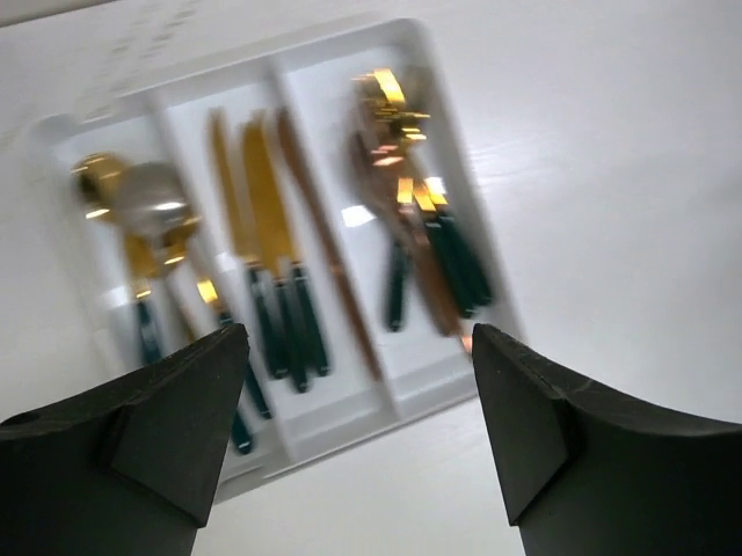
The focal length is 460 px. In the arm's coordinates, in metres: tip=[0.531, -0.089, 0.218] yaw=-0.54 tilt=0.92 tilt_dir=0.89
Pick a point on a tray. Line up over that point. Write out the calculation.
Tray: at (155, 122)
Spot straight below the gripper: (320, 311)
Offset right in the image ≈ -0.113 m
Offset up in the image ≈ 0.132 m
Image right, in the arm's axes = (cos(yaw), sin(yaw)) = (cos(-0.54), sin(-0.54)) = (0.858, -0.514)
Image up, in the arm's axes = (-sin(yaw), cos(yaw)) = (0.514, 0.858)
Move = offset right · image right + offset up · image up = -0.113 · (0.858, -0.514) + 0.132 · (0.514, 0.858) = (-0.029, 0.171) m
New position = tip + move = (0.531, -0.089) + (-0.029, 0.171) = (0.502, 0.082) m
Distance to move = √((-0.029)² + 0.171²) = 0.173 m
Lined up already (within 0.02 m)? 0.173 ≥ 0.02, so no
